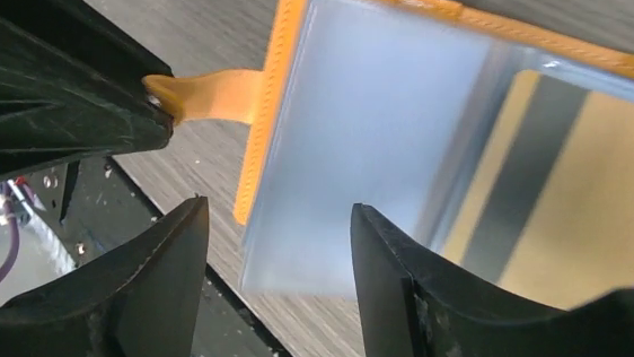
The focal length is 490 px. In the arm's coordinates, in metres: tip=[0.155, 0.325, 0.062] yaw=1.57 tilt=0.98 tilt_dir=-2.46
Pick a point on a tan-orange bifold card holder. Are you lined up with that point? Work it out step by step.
Tan-orange bifold card holder: at (555, 155)
Spot straight below the gripper: (311, 200)
Gap right in the picture ≈ 0.066 m
Gap up in the picture ≈ 0.021 m
Picture right, in the arm's axes = (cos(yaw), sin(yaw)) = (cos(1.57), sin(1.57)) = (0.001, 1.000)
Picture up, in the arm's axes = (-sin(yaw), cos(yaw)) = (-1.000, 0.001)
Move = gap right · picture right + gap up · picture up = 0.066 · (0.001, 1.000) + 0.021 · (-1.000, 0.001) = (-0.021, 0.066) m
New position = tip + move = (0.155, 0.325) + (-0.021, 0.066) = (0.134, 0.391) m
Distance to move = √((-0.021)² + 0.066²) = 0.069 m
Lined up (within 0.02 m)? 0.069 ≥ 0.02, so no
